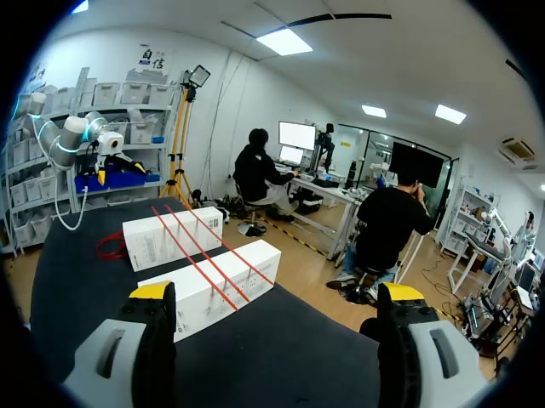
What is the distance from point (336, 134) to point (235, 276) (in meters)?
6.231

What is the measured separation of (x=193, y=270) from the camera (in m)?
0.259

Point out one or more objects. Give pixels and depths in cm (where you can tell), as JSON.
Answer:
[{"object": "blocks", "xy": [192, 317], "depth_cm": 22.4}, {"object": "coil", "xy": [111, 246]}, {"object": "strands", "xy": [192, 257]}]

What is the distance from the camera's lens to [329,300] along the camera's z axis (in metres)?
1.328

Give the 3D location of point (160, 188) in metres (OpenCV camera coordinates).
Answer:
(-1.566, -0.265, 2.035)

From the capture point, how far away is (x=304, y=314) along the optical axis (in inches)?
13.31

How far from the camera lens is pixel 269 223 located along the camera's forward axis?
2528mm

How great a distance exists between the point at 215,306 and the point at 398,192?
1345 mm

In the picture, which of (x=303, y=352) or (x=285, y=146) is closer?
(x=303, y=352)

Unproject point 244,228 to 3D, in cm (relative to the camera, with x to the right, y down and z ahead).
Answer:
(-41.8, 26.2, 228.5)

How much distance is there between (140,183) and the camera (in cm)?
147.9

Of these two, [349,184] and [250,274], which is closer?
[250,274]

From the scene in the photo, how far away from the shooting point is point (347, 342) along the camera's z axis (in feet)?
0.871

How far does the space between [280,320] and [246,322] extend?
0.228 ft

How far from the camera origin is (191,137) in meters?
2.209

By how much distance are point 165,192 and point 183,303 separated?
6.682 ft

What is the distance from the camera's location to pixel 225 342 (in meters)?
0.242
